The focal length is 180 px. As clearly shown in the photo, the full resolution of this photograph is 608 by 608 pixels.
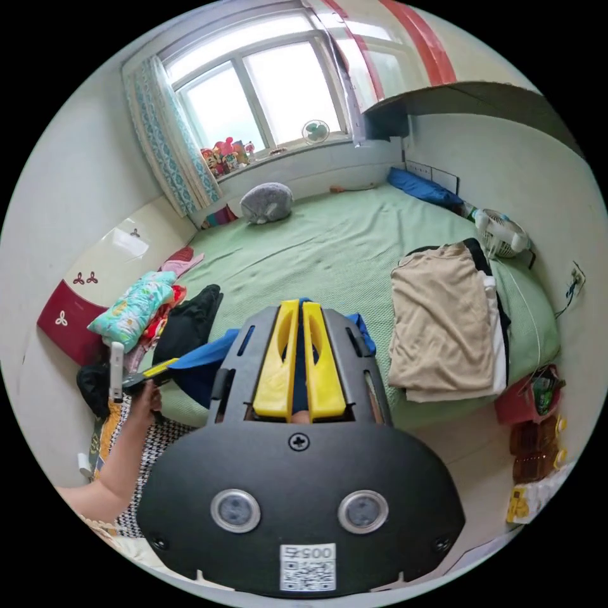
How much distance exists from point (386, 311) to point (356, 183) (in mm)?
1451

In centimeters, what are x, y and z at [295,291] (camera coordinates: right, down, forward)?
(-3.8, -5.4, 63.6)

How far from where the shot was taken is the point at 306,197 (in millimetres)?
1449

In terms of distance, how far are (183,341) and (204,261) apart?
75.1 centimetres

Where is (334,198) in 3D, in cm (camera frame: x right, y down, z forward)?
(22.8, -85.8, 124.5)

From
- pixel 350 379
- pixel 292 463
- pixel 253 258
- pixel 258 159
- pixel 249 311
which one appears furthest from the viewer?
pixel 258 159

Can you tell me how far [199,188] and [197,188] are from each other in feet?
0.07

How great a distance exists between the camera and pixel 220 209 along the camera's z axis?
151.3 centimetres

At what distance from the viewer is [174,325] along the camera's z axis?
1.947 feet

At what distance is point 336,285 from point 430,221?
65.7 centimetres

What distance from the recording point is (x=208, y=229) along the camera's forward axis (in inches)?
63.72

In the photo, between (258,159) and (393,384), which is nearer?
(393,384)

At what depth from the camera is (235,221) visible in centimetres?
154.9

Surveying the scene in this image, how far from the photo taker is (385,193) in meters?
1.09

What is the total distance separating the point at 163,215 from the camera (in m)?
1.20

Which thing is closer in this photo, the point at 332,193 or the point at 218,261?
the point at 218,261

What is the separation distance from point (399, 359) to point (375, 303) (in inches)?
7.94

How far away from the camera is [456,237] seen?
0.58 metres

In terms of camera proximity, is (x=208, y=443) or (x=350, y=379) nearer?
(x=208, y=443)

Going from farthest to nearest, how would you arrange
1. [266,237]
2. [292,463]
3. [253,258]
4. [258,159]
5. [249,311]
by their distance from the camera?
[258,159] → [266,237] → [253,258] → [249,311] → [292,463]

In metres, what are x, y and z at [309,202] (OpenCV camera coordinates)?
(0.028, -0.869, 1.330)

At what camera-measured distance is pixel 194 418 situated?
43.9cm

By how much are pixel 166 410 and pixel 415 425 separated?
821mm
